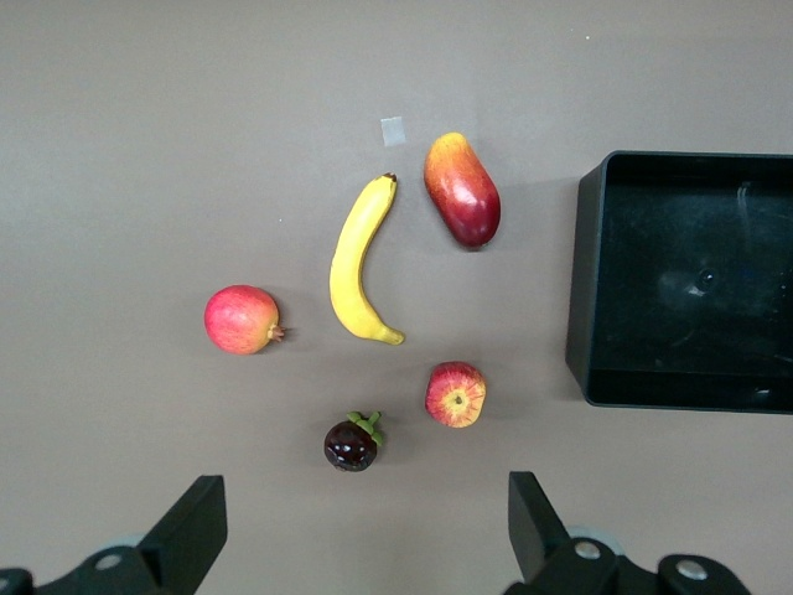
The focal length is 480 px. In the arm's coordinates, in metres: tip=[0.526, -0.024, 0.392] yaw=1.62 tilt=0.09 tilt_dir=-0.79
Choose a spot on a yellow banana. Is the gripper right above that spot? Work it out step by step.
Yellow banana: at (353, 310)
Spot straight below the gripper: (415, 305)
Error right in the picture ≈ -0.066 m
Error up in the picture ≈ 0.000 m
Picture right, in the arm's axes = (cos(yaw), sin(yaw)) = (cos(1.62), sin(1.62)) = (-0.049, 0.999)
Picture up, in the arm's axes = (-sin(yaw), cos(yaw)) = (-0.999, -0.049)
Move = error right · picture right + error up · picture up = -0.066 · (-0.049, 0.999) + 0.000 · (-0.999, -0.049) = (0.003, -0.066) m
Goal = tip + move = (0.526, -0.024) + (0.003, -0.066) = (0.529, -0.090) m
Length of the move = √(0.003² + (-0.066)²) = 0.066 m
Lined up (within 0.02 m)? 0.066 ≥ 0.02, so no
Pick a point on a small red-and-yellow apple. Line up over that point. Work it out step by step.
Small red-and-yellow apple: at (455, 389)
Spot straight below the gripper: (415, 305)
Error right in the picture ≈ 0.044 m
Error up in the picture ≈ -0.080 m
Picture right, in the arm's axes = (cos(yaw), sin(yaw)) = (cos(1.62), sin(1.62)) = (-0.049, 0.999)
Picture up, in the arm's axes = (-sin(yaw), cos(yaw)) = (-0.999, -0.049)
Move = error right · picture right + error up · picture up = 0.044 · (-0.049, 0.999) + (-0.080) · (-0.999, -0.049) = (0.078, 0.048) m
Goal = tip + move = (0.526, -0.024) + (0.078, 0.048) = (0.604, 0.024) m
Length of the move = √(0.078² + 0.048²) = 0.092 m
Already lined up (within 0.02 m)? 0.092 ≥ 0.02, so no
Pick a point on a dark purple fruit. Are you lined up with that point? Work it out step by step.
Dark purple fruit: at (351, 440)
Spot straight below the gripper: (415, 305)
Error right in the picture ≈ -0.070 m
Error up in the picture ≈ -0.143 m
Picture right, in the arm's axes = (cos(yaw), sin(yaw)) = (cos(1.62), sin(1.62)) = (-0.049, 0.999)
Picture up, in the arm's axes = (-sin(yaw), cos(yaw)) = (-0.999, -0.049)
Move = error right · picture right + error up · picture up = -0.070 · (-0.049, 0.999) + (-0.143) · (-0.999, -0.049) = (0.146, -0.063) m
Goal = tip + move = (0.526, -0.024) + (0.146, -0.063) = (0.672, -0.087) m
Length of the move = √(0.146² + (-0.063)²) = 0.159 m
Lined up (within 0.02 m)? 0.159 ≥ 0.02, so no
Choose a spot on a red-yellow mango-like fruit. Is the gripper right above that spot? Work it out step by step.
Red-yellow mango-like fruit: at (459, 182)
Spot straight below the gripper: (415, 305)
Error right in the picture ≈ 0.049 m
Error up in the picture ≈ 0.133 m
Picture right, in the arm's axes = (cos(yaw), sin(yaw)) = (cos(1.62), sin(1.62)) = (-0.049, 0.999)
Picture up, in the arm's axes = (-sin(yaw), cos(yaw)) = (-0.999, -0.049)
Move = error right · picture right + error up · picture up = 0.049 · (-0.049, 0.999) + 0.133 · (-0.999, -0.049) = (-0.135, 0.042) m
Goal = tip + move = (0.526, -0.024) + (-0.135, 0.042) = (0.391, 0.018) m
Length of the move = √((-0.135)² + 0.042²) = 0.141 m
Lined up (within 0.02 m)? 0.141 ≥ 0.02, so no
